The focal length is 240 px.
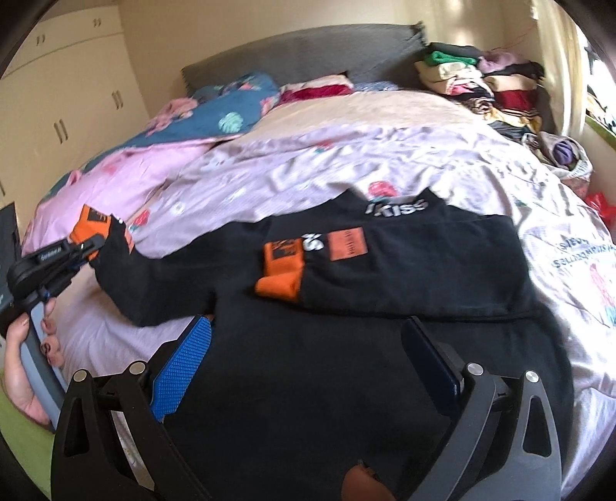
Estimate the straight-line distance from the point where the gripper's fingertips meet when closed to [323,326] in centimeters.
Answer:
9.8

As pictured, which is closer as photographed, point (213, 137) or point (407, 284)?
point (407, 284)

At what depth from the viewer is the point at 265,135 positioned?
2.724 ft

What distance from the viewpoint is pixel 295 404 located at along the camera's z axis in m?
0.17

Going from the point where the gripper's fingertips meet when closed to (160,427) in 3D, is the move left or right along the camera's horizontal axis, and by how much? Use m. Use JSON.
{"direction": "left", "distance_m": 0.041}

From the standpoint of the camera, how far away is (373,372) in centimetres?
17.5

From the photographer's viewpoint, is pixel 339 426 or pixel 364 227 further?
pixel 364 227

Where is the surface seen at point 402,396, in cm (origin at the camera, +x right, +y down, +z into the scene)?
(7.6, 11.4, 15.1)

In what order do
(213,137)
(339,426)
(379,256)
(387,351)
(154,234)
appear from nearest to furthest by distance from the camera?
(339,426) → (387,351) → (379,256) → (154,234) → (213,137)

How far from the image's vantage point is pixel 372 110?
0.87 metres

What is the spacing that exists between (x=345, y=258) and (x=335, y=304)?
0.07 metres

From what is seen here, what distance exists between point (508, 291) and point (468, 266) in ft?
0.20

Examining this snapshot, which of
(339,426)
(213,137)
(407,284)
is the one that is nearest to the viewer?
(339,426)

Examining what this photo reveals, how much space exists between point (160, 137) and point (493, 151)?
1.09 m

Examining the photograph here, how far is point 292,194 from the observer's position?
0.41 m

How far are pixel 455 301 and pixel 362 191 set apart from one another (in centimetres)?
23.7

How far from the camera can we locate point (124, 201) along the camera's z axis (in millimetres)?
545

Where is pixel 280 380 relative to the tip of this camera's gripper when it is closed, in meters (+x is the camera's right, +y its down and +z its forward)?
(-0.023, 0.075, 0.053)

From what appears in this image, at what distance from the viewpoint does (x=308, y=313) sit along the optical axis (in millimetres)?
233

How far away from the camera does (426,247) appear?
260mm

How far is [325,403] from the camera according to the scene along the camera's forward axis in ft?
0.53

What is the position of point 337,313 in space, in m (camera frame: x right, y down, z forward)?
(0.030, 0.060, 0.224)

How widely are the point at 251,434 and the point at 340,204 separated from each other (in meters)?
0.30

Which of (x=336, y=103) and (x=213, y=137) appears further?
(x=336, y=103)

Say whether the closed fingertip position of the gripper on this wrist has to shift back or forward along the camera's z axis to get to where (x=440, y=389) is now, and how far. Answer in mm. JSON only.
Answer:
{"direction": "back", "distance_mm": 64}

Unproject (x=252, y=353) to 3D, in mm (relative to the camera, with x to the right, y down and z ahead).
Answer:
(-51, 96, 207)
